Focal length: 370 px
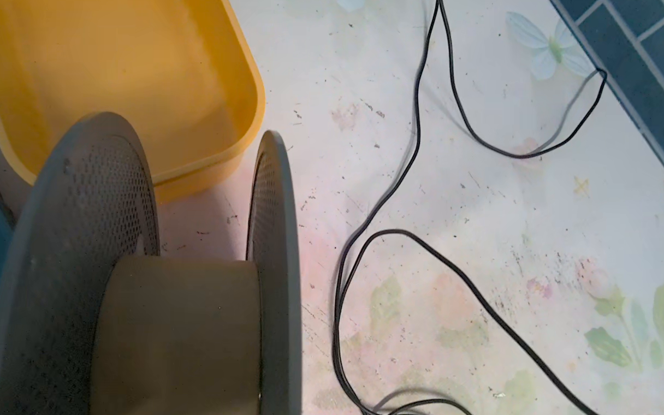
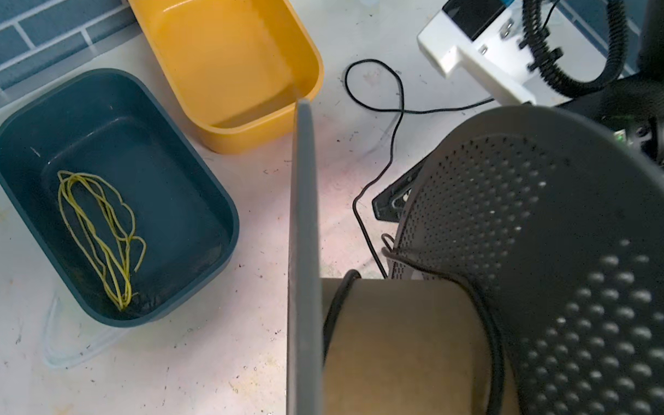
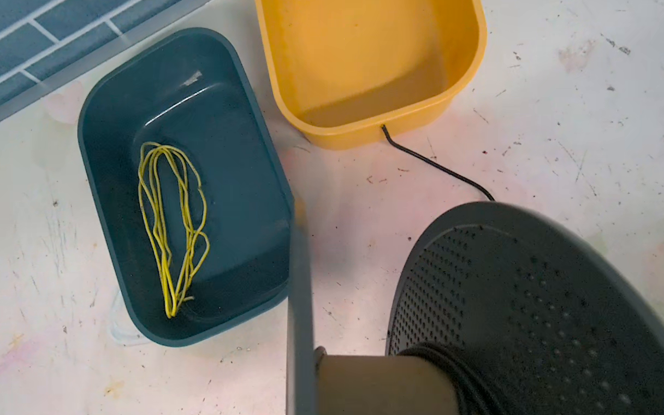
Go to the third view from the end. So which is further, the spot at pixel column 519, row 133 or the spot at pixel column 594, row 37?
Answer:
the spot at pixel column 594, row 37
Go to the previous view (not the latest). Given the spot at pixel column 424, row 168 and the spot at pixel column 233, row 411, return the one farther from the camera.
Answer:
the spot at pixel column 233, row 411
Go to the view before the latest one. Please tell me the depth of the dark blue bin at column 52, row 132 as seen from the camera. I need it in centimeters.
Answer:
38.7 cm
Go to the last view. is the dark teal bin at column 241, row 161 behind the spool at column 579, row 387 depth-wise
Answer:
yes
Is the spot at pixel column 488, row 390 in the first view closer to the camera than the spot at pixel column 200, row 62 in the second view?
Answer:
yes
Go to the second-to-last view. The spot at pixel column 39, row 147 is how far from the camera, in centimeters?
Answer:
38.1 cm
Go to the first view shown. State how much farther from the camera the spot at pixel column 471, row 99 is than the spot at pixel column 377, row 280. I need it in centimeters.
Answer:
9.8 cm
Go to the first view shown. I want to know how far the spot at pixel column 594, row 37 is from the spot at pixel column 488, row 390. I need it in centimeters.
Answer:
45.7 cm
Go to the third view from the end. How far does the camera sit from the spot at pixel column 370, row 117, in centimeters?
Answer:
36.8 cm
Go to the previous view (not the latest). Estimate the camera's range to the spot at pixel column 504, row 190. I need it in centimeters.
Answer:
12.8 cm
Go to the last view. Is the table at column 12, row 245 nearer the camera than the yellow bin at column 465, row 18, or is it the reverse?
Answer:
the yellow bin
